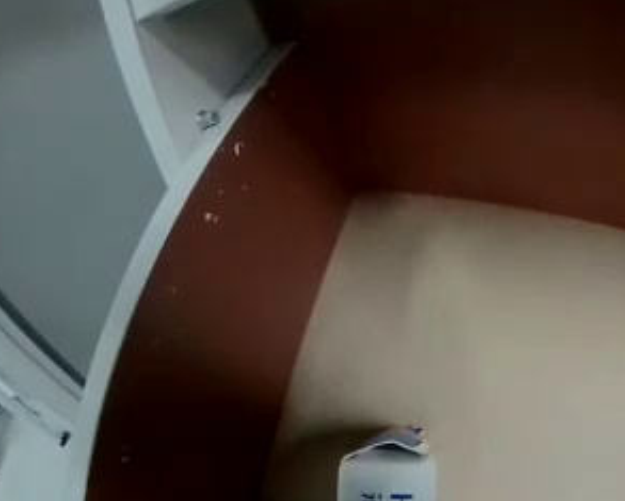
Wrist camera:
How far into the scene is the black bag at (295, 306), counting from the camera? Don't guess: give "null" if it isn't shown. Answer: null
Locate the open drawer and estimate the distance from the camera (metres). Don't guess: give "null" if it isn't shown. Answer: (551, 350), 0.120 m
